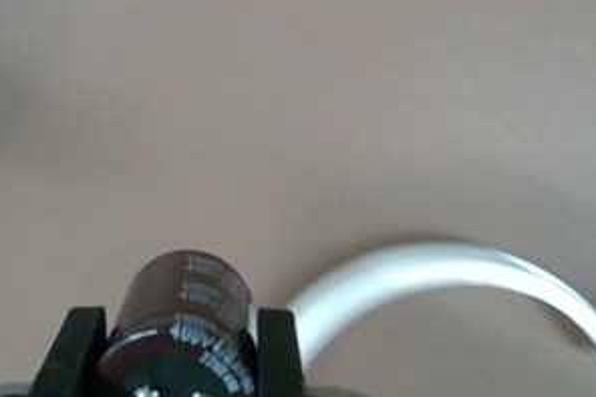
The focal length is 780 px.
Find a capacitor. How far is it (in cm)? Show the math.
Position in the image: (174, 391)
Edge pixels: (97, 366), (254, 366)
Size in pixels = 254 − 97 = 157 px
Real size ≈ 2.8 cm
Depth = focal length × real size ÷ size in pixels = 780 × 2.8 ÷ 157 = 13.9 cm
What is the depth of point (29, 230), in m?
0.318
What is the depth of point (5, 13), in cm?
31.2
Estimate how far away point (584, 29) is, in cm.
30.9
